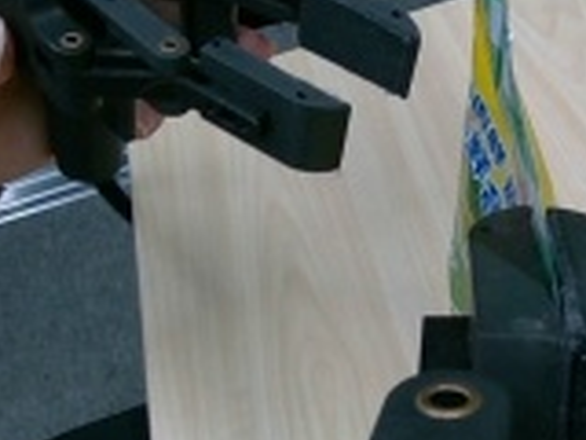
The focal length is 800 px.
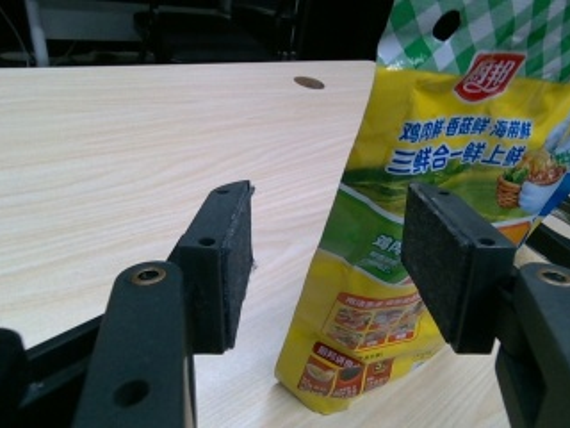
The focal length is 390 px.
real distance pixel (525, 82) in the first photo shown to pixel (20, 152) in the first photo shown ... 23.8 cm.
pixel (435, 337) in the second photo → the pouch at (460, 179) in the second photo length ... 10.0 cm.
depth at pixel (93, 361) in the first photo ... 117.0 cm.
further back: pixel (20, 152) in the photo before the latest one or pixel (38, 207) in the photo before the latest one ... Pixel (38, 207) in the photo before the latest one.
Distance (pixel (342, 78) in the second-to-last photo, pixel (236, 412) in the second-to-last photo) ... 19.7 cm.
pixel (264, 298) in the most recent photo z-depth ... 26.1 cm.
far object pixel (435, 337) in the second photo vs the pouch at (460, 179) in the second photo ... Pixel (435, 337) in the second photo.
